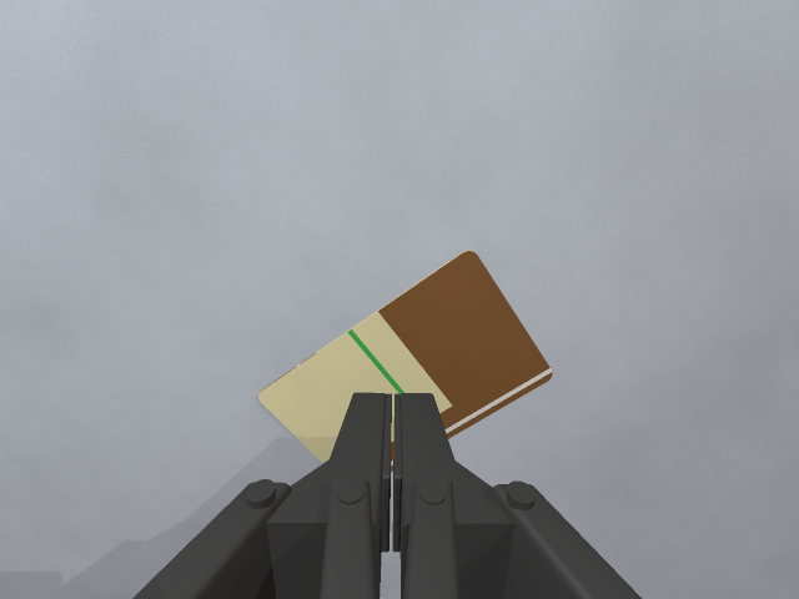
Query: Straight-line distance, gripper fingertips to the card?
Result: 2.5 centimeters.
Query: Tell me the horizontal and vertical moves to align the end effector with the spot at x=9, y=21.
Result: Left 9.0 centimeters, up 10.0 centimeters.
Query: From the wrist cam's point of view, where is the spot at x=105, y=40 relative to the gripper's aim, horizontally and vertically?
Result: Left 6.9 centimeters, up 9.7 centimeters.
